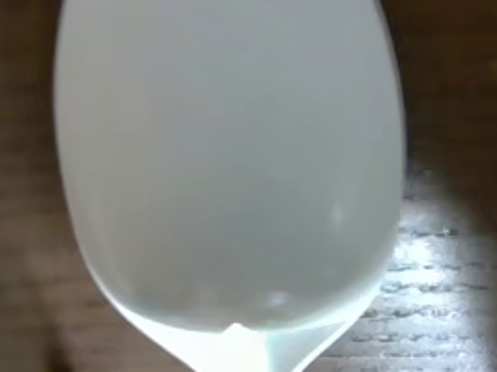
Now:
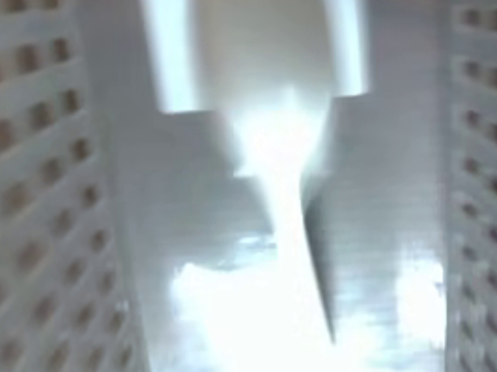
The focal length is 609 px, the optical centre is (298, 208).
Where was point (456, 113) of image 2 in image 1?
out of view
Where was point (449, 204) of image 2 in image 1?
out of view
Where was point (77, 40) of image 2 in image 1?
out of view
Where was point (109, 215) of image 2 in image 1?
out of view
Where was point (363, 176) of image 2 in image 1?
out of view
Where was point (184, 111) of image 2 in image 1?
out of view
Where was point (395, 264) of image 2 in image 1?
out of view
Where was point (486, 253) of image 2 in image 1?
out of view
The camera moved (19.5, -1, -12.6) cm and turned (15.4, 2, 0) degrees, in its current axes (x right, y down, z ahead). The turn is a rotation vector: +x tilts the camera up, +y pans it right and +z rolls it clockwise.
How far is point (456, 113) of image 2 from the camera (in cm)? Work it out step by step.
In image 1: out of view, so can't triangulate
Depth ≈ 17.9 cm
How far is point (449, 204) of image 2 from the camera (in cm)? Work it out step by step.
In image 1: out of view, so can't triangulate
Depth ≈ 19.3 cm
